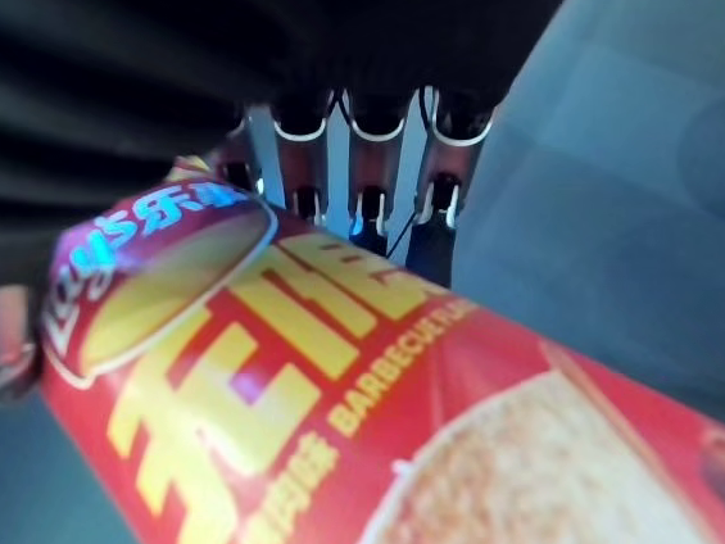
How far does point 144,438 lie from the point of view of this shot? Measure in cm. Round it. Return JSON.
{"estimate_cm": 7}
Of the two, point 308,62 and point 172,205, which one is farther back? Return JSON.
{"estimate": "point 172,205"}
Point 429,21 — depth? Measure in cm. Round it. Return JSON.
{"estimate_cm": 6}
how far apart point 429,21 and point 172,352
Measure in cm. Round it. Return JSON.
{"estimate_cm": 7}
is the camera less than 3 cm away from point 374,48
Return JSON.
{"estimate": false}
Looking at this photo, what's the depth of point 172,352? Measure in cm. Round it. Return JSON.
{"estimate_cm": 7}
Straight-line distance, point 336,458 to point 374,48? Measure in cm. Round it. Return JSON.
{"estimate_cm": 6}
